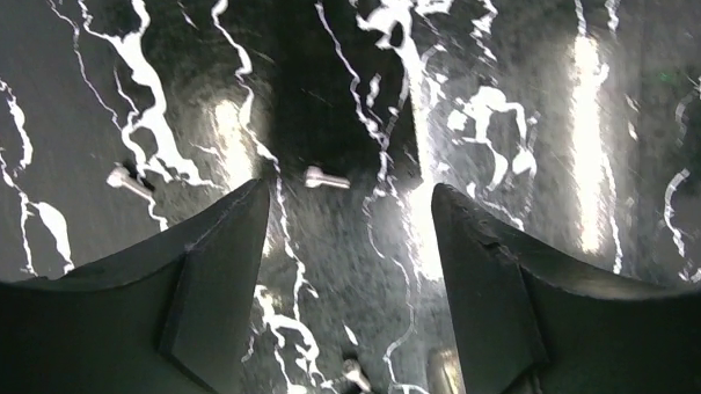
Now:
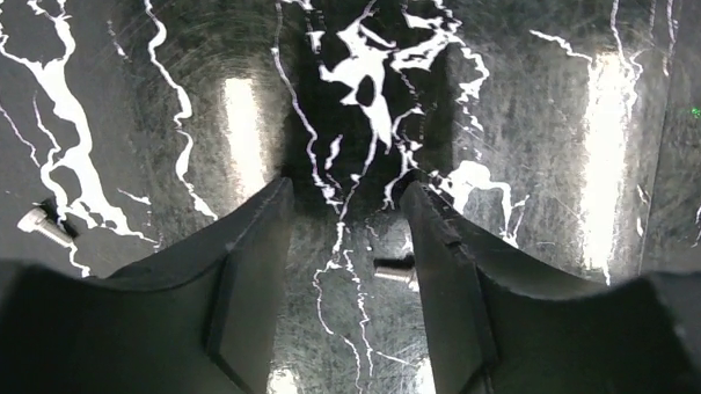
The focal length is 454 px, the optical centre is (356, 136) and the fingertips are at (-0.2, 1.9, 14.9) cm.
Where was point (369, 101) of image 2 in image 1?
[399, 43]
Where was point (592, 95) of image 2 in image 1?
[580, 21]
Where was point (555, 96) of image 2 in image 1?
[551, 25]
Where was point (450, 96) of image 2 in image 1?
[466, 33]
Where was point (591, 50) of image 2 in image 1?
out of view
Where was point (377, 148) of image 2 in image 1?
[410, 84]
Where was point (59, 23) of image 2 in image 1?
[135, 1]
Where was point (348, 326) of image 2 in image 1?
[396, 247]
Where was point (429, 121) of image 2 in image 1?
[450, 56]
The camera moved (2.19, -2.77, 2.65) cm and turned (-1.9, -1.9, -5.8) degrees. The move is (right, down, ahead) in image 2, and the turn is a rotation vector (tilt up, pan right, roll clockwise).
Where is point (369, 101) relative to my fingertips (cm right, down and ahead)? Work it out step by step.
In image 1: (399, 43)
Lens distortion: small
Corrected for the turn = (399, 43) rotated by (1.9, 1.9, 5.8) degrees = (425, 32)
Shift in y = 32 - 101 = -69 px
Pixels from centre = 32 - 136 = -104 px
Depth = (focal length * move down - pixels from centre * move ahead) / shift = (454 * (-2.77) - (-104) * 2.65) / (-69) = (-1257.58 - (-275.6)) / (-69) = -981.98 / (-69) = 14.2 cm
Right of the camera = (x - centre x) * depth / focal length = (369 - 356) * 14.2 / 454 = 0.4 cm
Down from the camera = (y - centre y) * depth / focal length = (101 - 136) * 14.2 / 454 = -1.1 cm
Offset = (right, down, depth) - fingertips = (0.4, -1.1, 14.2) - (-0.2, 1.9, 14.9) = (0.6, -3.0, -0.7) cm
Would the fingertips close on that exact spot? no
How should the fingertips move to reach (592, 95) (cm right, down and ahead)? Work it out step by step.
In image 1: (580, 21)
Lens distortion: small
Corrected for the turn = (580, 21) rotated by (1.9, 1.9, 5.8) degrees = (613, 27)
Shift in y = 27 - 95 = -68 px
Pixels from centre = 27 - 136 = -109 px
Depth = (focal length * move down - pixels from centre * move ahead) / shift = (454 * (-2.77) - (-109) * 2.65) / (-68) = (-1257.58 - (-288.85)) / (-68) = -968.73 / (-68) = 14.2 cm
Right of the camera = (x - centre x) * depth / focal length = (592 - 356) * 14.2 / 454 = 7.4 cm
Down from the camera = (y - centre y) * depth / focal length = (95 - 136) * 14.2 / 454 = -1.3 cm
Offset = (right, down, depth) - fingertips = (7.4, -1.3, 14.2) - (-0.2, 1.9, 14.9) = (7.6, -3.2, -0.7) cm
Would the fingertips close on that exact spot? no
